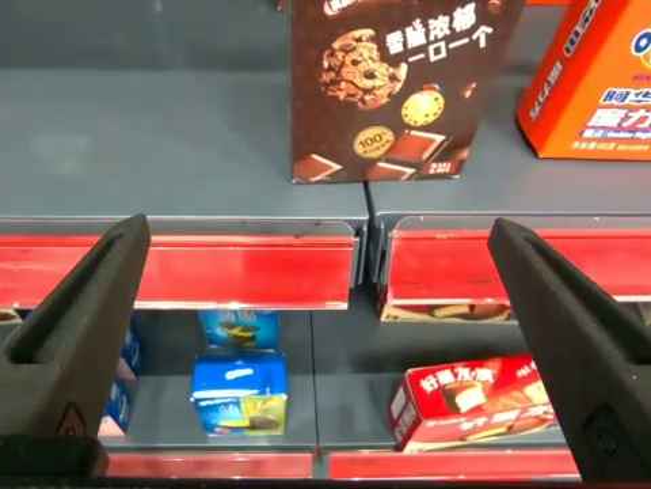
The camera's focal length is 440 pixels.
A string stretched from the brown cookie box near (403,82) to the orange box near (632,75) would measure 11 centimetres.
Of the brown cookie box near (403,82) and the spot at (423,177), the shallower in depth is the brown cookie box near (403,82).
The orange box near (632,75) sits 21 centimetres from the camera.
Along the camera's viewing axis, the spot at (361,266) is 23 centimetres out.
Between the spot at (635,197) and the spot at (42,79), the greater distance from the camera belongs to the spot at (42,79).
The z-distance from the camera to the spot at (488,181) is 24 centimetres.
